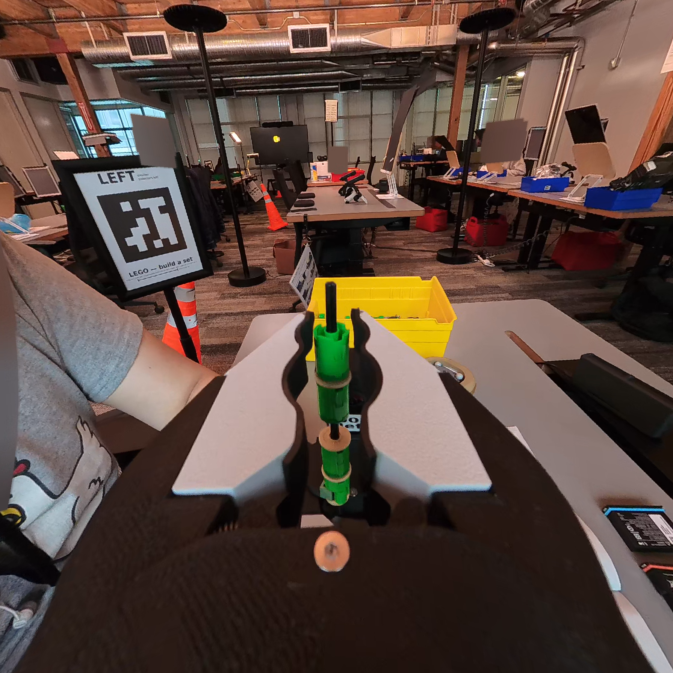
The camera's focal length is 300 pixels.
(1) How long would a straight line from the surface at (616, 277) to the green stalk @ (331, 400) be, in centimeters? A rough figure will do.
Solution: That's roughly 350 centimeters.
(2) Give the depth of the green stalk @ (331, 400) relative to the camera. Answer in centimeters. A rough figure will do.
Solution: The camera is 14 centimeters from the green stalk @ (331, 400).
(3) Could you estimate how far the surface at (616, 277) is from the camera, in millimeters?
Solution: Maybe 2611 millimeters.
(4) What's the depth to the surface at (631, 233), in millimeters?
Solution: Somewhere near 2322 millimeters.
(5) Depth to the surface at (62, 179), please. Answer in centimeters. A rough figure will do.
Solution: Roughly 62 centimeters from the viewpoint.
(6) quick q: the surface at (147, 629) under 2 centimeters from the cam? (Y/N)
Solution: N
